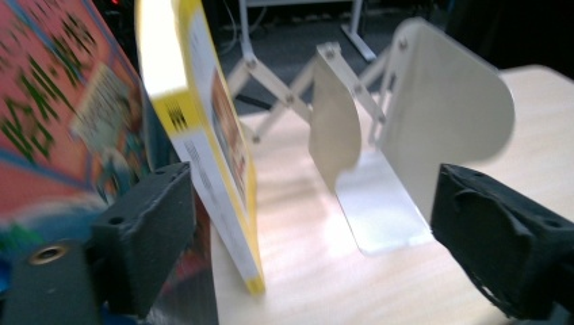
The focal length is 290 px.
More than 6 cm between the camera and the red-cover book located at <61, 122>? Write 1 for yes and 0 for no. 1
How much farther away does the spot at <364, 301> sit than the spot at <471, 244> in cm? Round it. 19 cm
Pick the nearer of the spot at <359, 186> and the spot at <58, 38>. The spot at <58, 38>
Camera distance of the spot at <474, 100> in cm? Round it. 23 cm
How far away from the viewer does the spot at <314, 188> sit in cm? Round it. 35 cm
